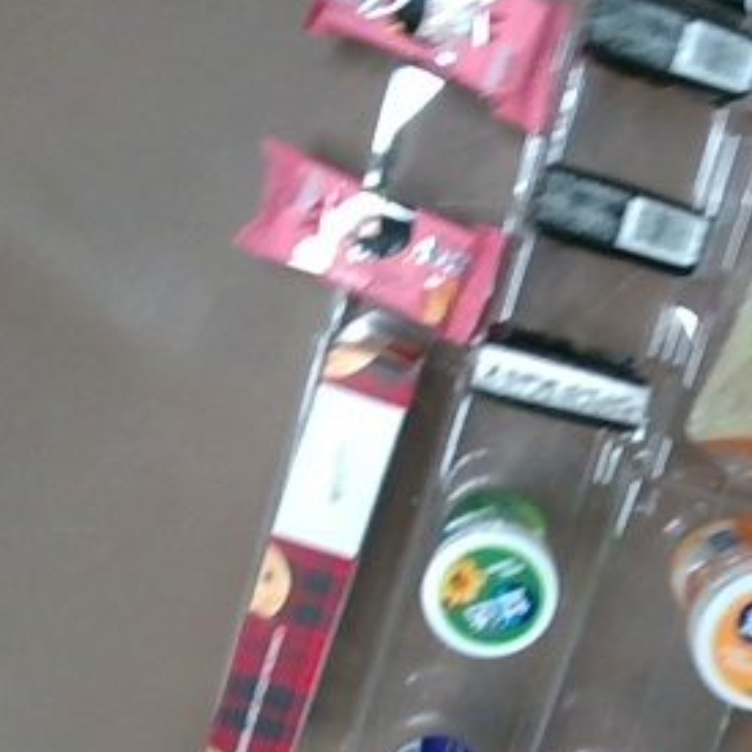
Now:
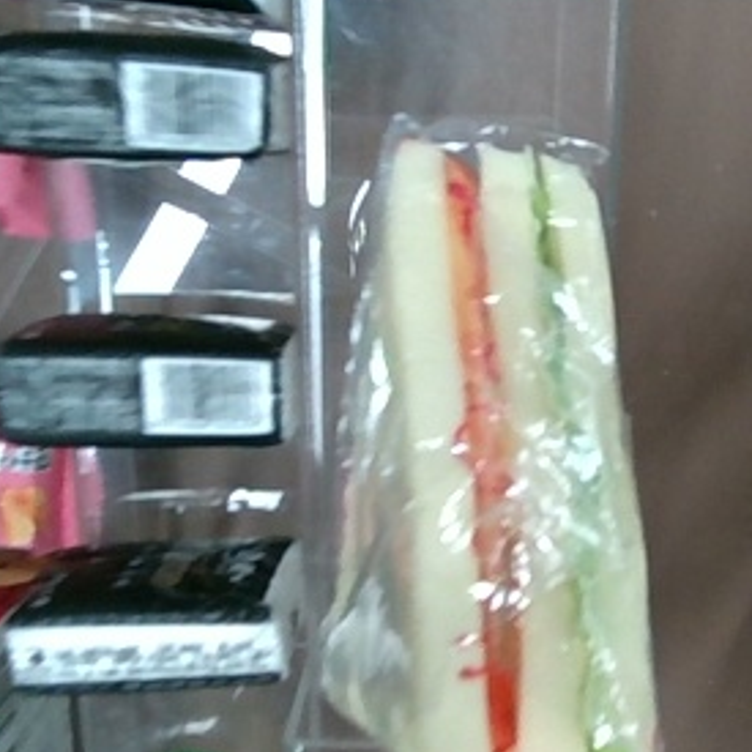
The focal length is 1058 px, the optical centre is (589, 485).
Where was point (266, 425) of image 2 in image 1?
[690, 259]
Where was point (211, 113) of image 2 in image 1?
[730, 63]
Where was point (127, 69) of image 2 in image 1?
[693, 25]
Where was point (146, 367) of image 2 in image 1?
[633, 203]
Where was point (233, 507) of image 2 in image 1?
hidden
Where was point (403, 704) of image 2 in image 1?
out of view
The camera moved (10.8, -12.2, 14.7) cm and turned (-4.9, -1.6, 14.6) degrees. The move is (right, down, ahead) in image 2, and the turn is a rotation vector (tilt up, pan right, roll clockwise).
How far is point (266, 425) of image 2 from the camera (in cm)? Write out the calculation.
In image 1: (690, 259)
Lens distortion: small
Without the rotation = (690, 259) rotated by (4.9, 1.6, -14.6) degrees = (649, 140)
Shift in x = 649 − 266 = 383 px
Pixels from centre = 649 − 589 = 60 px
Depth = (focal length × move right − pixels from centre × move ahead) ÷ shift = (1058 × 10.8 − 60 × 14.7) ÷ 383 = (11426.4 − 882) ÷ 383 = 10544.4 ÷ 383 = 27.5 cm
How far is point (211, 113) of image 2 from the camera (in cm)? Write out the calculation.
In image 1: (730, 63)
Lens distortion: small
Without the rotation = (730, 63) rotated by (4.9, 1.6, -14.6) degrees = (638, -73)
Shift in x = 638 − 211 = 427 px
Pixels from centre = 638 − 589 = 49 px
Depth = (focal length × move right − pixels from centre × move ahead) ÷ shift = (1058 × 10.8 − 49 × 14.7) ÷ 427 = (11426.4 − 720.3) ÷ 427 = 10706.1 ÷ 427 = 25.1 cm
